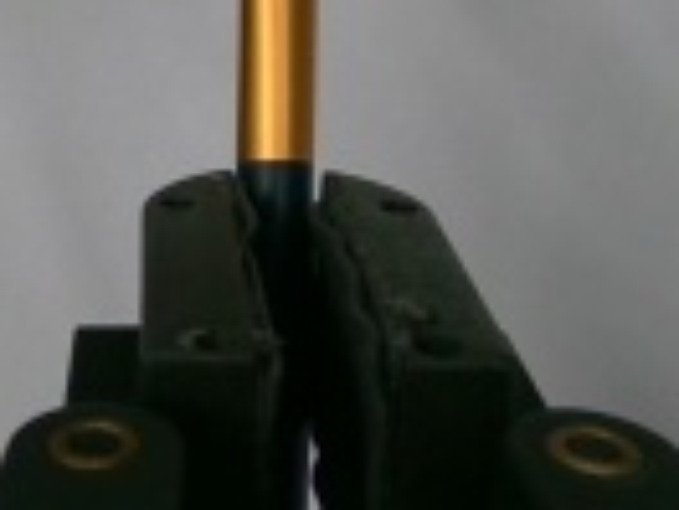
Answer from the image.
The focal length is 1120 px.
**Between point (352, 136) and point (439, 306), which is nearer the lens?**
point (439, 306)

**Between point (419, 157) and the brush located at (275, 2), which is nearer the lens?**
the brush located at (275, 2)

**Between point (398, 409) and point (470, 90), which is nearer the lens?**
point (398, 409)

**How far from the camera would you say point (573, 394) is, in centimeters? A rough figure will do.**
approx. 18cm

